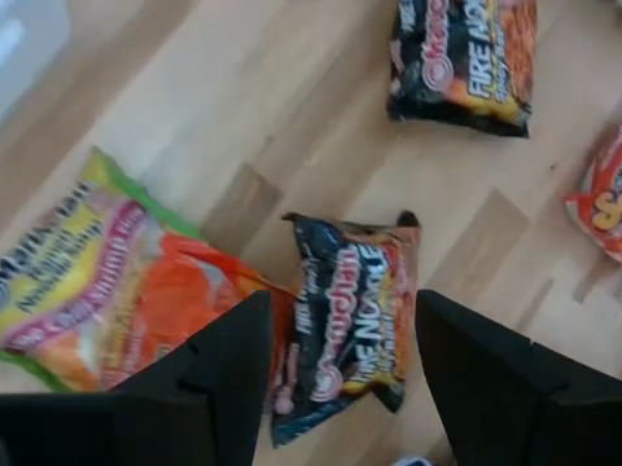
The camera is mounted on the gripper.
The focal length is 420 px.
[request] Let me know the depth of the green-edged packet @ x=82, y=298. Give it in centimetres. Reply in plain English.
[reply] In this image, the depth of the green-edged packet @ x=82, y=298 is roughly 23.8 centimeters.
[request] Please compute the straight-line distance between the black packet @ x=347, y=322 and the green-edged packet @ x=82, y=298. Give it in centimetres. Reply in plain English.
[reply] The straight-line distance between the black packet @ x=347, y=322 and the green-edged packet @ x=82, y=298 is 15.4 centimeters.
[request] whats closer to the camera the point at x=183, y=110 or the black packet @ x=347, y=322
Reply in plain English.
[reply] In this photo, of the point at x=183, y=110 and the black packet @ x=347, y=322, the one closer to the camera is the black packet @ x=347, y=322.
[request] Say which is nearer to the lens: the point at x=157, y=341 or the point at x=284, y=220. Reply in plain English.
[reply] Comparing how far the point at x=157, y=341 and the point at x=284, y=220 are from the camera, the nearer is the point at x=157, y=341.
